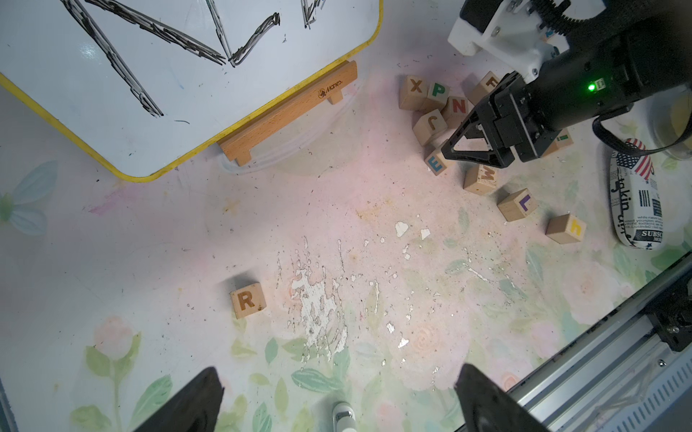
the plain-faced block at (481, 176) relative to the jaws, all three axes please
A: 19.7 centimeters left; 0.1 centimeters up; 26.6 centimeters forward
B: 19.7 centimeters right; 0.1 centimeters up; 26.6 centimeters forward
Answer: B
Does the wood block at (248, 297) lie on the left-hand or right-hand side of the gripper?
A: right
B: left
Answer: B
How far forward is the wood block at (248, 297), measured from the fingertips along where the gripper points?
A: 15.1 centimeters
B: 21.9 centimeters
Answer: A
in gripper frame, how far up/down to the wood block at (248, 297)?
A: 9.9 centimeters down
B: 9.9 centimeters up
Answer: A
